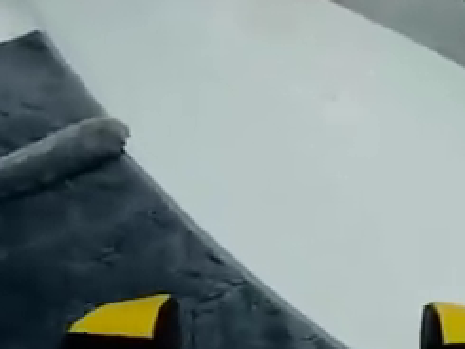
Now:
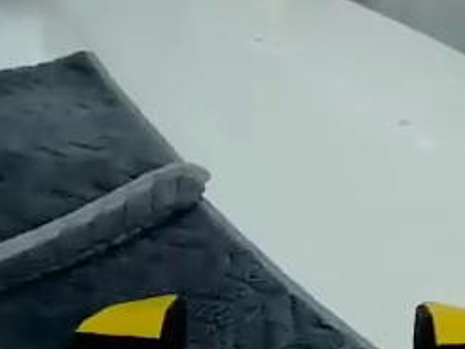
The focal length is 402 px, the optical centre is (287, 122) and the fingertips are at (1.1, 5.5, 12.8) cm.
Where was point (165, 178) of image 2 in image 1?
[89, 129]
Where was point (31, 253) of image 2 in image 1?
out of view
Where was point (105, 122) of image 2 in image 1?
[49, 89]
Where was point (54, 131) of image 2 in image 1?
[4, 96]
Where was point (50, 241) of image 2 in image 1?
out of view
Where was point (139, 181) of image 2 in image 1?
[67, 130]
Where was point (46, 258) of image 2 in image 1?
out of view
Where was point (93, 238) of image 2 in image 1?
[25, 175]
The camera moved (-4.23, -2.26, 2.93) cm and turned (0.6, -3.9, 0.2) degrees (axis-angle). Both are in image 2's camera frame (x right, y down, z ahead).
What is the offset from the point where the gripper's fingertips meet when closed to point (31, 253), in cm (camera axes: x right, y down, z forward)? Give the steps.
Match in image 1: out of view, so can't triangulate
Estimated depth: about 14.5 cm
Right of the camera: about -11.4 cm
Down from the camera: about 5.8 cm
Offset = (right, down, depth) - fingertips = (-11.4, 5.8, 14.5) - (1.1, 5.5, 12.8) = (-12.5, 0.3, 1.7) cm
If I closed now, would that point be between the fingertips? no
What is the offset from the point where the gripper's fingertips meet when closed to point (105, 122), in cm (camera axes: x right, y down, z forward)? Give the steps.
Match in image 1: (49, 89)
Lens distortion: too large to triangulate
Estimated depth: about 26.2 cm
Right of the camera: about -12.8 cm
Down from the camera: about 0.0 cm
Offset = (right, down, depth) - fingertips = (-12.8, 0.0, 26.2) - (1.1, 5.5, 12.8) = (-13.9, -5.5, 13.4) cm
If I closed now, would that point be between the fingertips? no
